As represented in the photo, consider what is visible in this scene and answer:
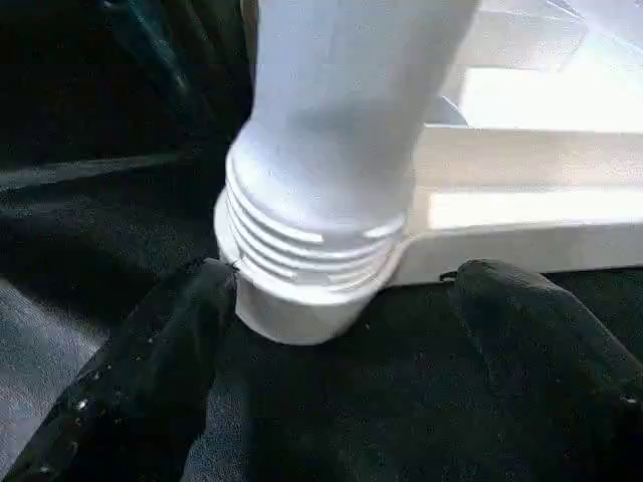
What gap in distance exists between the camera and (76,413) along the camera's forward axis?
0.174ft

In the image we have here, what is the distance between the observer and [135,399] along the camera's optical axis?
0.187 feet

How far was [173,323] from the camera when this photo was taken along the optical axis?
6.9 centimetres

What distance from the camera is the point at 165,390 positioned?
0.210 feet

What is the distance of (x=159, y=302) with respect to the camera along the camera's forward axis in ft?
0.24

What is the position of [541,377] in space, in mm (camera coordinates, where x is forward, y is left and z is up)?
(76, -42, -26)

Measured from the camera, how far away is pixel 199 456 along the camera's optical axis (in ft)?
0.38

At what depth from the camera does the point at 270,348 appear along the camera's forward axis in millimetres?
139

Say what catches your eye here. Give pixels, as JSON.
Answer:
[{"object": "leg", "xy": [333, 151]}]

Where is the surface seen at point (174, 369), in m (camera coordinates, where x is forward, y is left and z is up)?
(0.066, 0.025, -0.021)

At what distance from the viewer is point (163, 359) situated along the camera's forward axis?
6.4cm
